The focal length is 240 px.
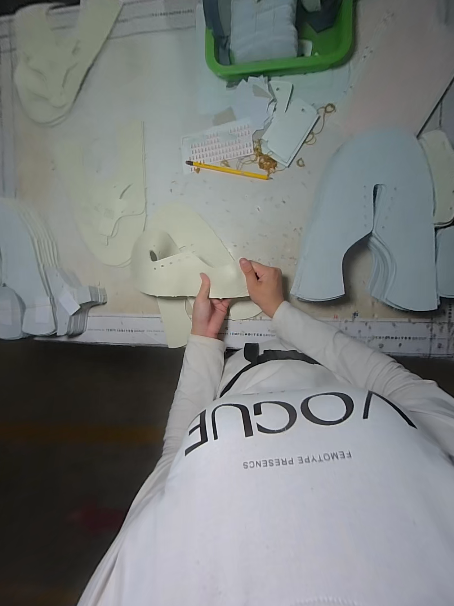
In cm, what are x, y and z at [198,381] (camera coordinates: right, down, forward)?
(-4.9, 13.6, 41.8)

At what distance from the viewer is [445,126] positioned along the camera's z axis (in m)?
0.432

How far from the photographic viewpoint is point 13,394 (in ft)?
5.503

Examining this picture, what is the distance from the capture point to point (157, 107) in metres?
0.497

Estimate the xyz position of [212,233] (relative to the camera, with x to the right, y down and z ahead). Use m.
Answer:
(-0.031, -0.144, 0.497)

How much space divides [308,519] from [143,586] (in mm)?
118

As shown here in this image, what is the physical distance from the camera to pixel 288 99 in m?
0.454

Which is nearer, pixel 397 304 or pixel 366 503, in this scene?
pixel 366 503

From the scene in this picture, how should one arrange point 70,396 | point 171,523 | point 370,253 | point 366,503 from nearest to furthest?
point 366,503 → point 171,523 → point 370,253 → point 70,396

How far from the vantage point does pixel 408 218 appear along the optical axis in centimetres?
38.1

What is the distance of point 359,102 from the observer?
1.490 feet

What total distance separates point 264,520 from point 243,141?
1.837ft

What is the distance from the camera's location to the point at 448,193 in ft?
1.214

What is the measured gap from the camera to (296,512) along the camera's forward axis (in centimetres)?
15.7

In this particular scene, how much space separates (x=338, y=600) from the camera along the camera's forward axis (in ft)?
0.401

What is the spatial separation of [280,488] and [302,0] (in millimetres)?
700

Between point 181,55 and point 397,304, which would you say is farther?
point 181,55

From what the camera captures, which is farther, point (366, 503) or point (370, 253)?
point (370, 253)

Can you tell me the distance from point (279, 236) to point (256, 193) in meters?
0.100

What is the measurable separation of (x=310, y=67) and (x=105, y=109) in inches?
16.36

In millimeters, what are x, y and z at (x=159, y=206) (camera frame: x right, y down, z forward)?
(-143, -205, 509)

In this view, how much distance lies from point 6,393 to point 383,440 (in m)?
2.266

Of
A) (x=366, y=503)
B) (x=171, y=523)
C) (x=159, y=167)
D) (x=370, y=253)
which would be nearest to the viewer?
(x=366, y=503)
